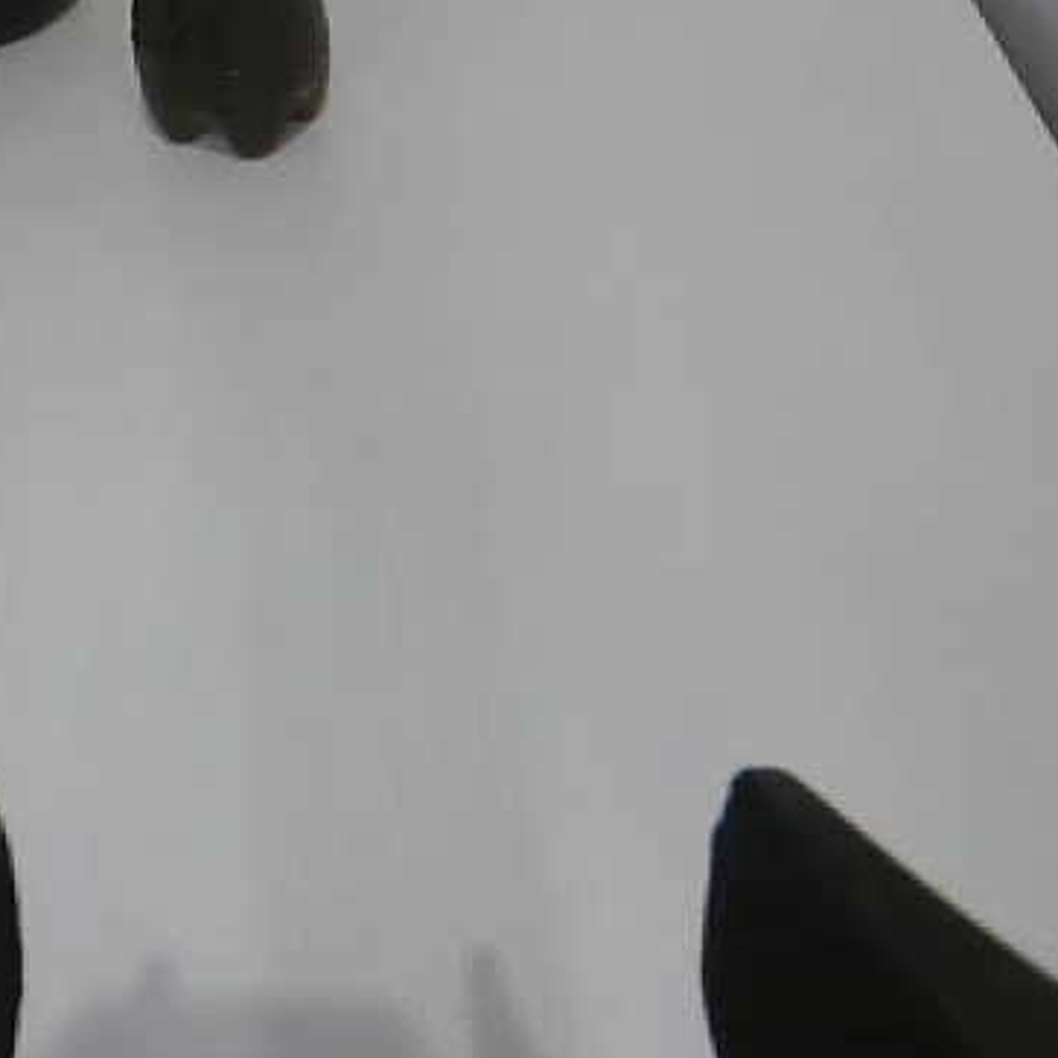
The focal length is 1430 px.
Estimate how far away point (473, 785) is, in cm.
30.7
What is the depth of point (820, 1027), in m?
0.10
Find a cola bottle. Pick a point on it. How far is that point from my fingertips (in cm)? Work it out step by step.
Where the fingertips would meet: at (371, 894), depth ≈ 12.1 cm
Cola bottle: at (225, 18), depth ≈ 38.6 cm
Forward = object depth − fingertip depth = 38.6 − 12.1 = 26.5 cm
Right of the fingertips ≈ -4.1 cm
Down from the fingertips ≈ -18.0 cm
Distance = √(forward² + right² + down²) = √(26.5² + (-4.1)² + (-18.0)²) = 32.3 cm
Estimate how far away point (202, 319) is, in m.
0.39
